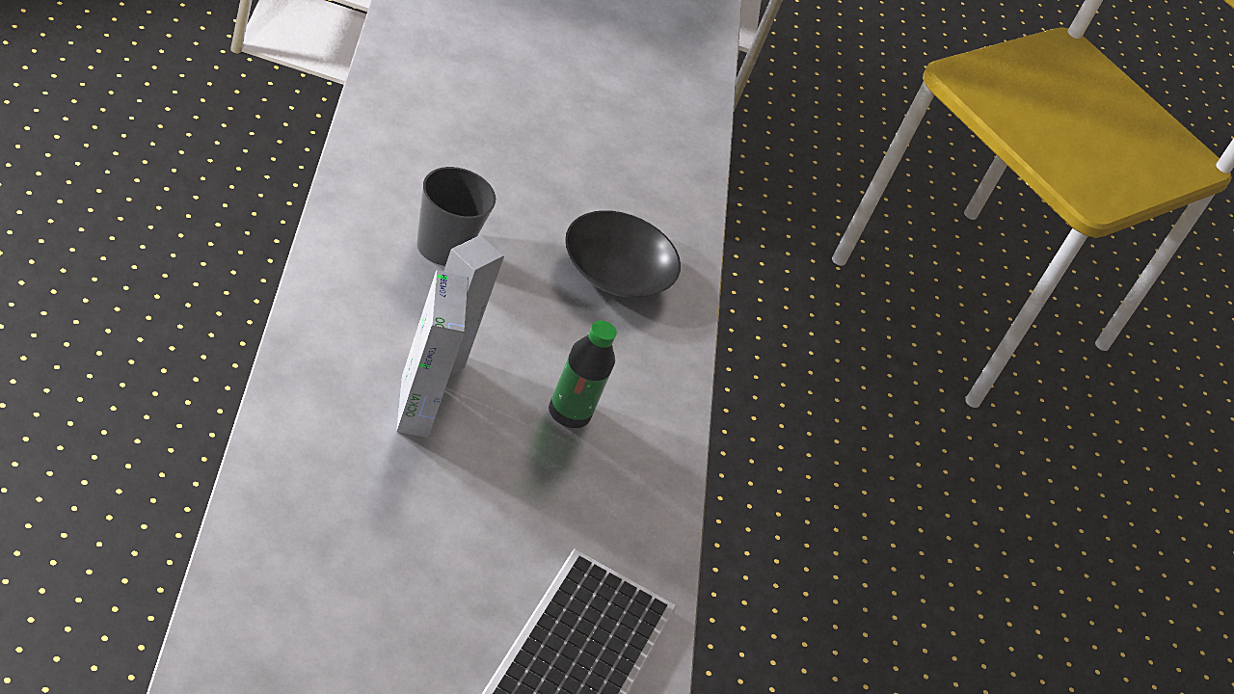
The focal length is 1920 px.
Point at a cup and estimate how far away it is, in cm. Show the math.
Location: (451, 211)
Endpoints: (421, 213), (486, 220)
Size in pixels = sqrt((486 - 421)^2 + (220 - 213)^2) = 65 px
Physical size: about 8.0 cm
Distance = focal length * physical size / size in pixels = 1920 * 8.0 / 65 = 236.3 cm
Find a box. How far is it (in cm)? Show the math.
Location: (433, 354)
Endpoints: (407, 432), (458, 275)
Size in pixels = sqrt((458 - 407)^2 + (432 - 275)^2) = 165 px
Physical size: about 19.5 cm
Distance = focal length * physical size / size in pixels = 1920 * 19.5 / 165 = 226.9 cm
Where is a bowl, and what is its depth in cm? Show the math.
Location: (622, 253)
Endpoints: (568, 227), (675, 281)
Size in pixels = sqrt((675 - 568)^2 + (281 - 227)^2) = 120 px
Physical size: about 15.4 cm
Distance = focal length * physical size / size in pixels = 1920 * 15.4 / 120 = 246.4 cm
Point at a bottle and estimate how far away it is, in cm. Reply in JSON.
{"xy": [584, 377], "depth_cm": 220.6}
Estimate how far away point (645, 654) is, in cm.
204.9
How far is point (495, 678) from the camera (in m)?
1.971
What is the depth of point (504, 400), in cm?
226.5
